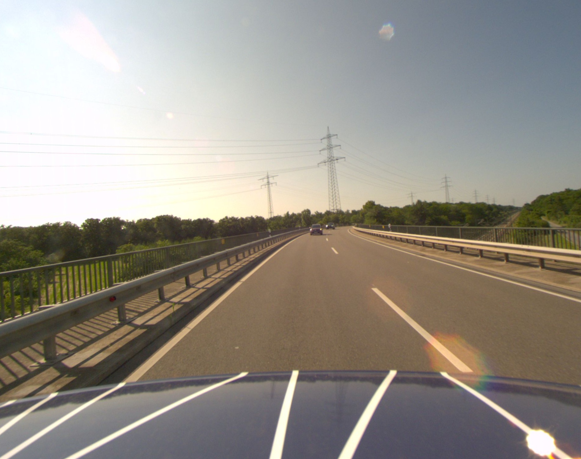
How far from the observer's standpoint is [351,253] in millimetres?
15550

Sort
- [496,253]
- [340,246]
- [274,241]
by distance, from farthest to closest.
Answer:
[274,241], [340,246], [496,253]

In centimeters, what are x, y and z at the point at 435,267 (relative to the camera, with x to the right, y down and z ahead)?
(503, 133, 996)

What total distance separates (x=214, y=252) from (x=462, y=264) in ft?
31.6

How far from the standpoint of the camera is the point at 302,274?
31.9 feet

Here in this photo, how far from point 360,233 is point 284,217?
34.7 m

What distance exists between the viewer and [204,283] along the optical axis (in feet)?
27.6

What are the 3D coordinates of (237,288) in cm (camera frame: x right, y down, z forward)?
(-141, 158, 778)

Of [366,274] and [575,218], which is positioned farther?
[575,218]

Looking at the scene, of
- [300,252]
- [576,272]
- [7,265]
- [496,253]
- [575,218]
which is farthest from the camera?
[575,218]

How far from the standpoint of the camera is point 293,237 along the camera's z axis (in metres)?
34.1

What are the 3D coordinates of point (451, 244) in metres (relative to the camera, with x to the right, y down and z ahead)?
(6.56, 0.61, 11.62)

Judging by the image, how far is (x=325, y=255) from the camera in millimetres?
14615

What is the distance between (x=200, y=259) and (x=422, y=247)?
37.6 ft

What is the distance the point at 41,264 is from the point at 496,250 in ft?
296

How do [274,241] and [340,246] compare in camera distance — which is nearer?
[340,246]

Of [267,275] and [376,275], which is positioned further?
[267,275]

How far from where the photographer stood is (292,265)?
38.7 feet

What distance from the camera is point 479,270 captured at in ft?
29.4

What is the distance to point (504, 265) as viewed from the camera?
9.14 meters

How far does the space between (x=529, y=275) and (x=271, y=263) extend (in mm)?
8716

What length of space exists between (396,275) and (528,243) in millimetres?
4533

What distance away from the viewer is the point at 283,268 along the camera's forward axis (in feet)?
36.2
